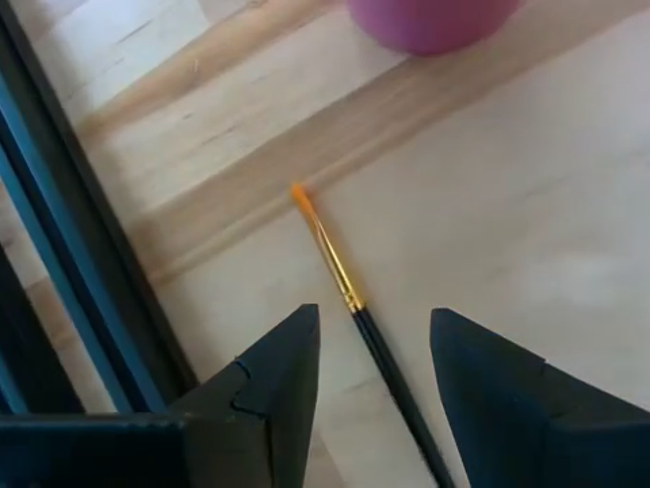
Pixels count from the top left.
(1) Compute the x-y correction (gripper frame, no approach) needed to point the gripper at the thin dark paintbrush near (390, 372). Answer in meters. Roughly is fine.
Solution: The gripper should go 0.01 meters to the right and 0.03 meters down.
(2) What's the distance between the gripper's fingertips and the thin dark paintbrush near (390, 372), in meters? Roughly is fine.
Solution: I'd put it at 0.04 meters.
